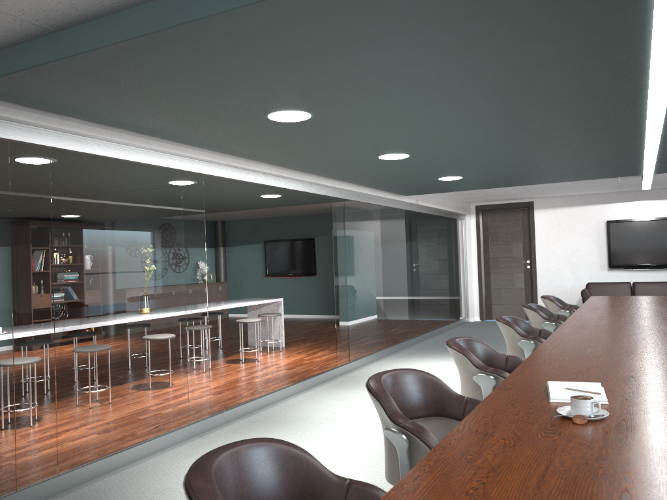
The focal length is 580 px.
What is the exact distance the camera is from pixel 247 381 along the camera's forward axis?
5.93m

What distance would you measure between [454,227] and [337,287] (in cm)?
453

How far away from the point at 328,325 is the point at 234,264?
347 centimetres

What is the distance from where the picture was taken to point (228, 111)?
313 cm

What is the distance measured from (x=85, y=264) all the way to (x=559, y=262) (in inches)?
339

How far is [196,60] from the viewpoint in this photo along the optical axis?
2.34 meters

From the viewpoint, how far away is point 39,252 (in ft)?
10.1

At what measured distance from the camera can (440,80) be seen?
8.90 ft

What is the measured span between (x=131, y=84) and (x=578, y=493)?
2.37m

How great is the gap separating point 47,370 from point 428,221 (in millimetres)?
6587

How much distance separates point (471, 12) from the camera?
6.46ft

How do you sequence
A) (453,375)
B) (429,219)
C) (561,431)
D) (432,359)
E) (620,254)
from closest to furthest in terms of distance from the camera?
(561,431)
(453,375)
(432,359)
(429,219)
(620,254)

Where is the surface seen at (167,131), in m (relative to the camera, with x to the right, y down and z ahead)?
(-1.03, -0.73, 3.56)

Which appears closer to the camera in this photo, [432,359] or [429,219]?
[432,359]

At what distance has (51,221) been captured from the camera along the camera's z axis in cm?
315

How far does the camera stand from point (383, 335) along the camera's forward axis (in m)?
7.13

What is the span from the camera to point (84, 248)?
333 centimetres

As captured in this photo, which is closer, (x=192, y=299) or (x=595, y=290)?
(x=192, y=299)

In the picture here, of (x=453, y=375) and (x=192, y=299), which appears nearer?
(x=192, y=299)

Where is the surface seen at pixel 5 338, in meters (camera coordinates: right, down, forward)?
(-1.64, 0.44, 2.90)

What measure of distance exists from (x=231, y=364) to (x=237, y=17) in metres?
5.55

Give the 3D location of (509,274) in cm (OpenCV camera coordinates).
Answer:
(319, 44, 1050)

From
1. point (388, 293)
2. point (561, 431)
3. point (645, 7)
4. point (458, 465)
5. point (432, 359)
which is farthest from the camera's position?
point (388, 293)
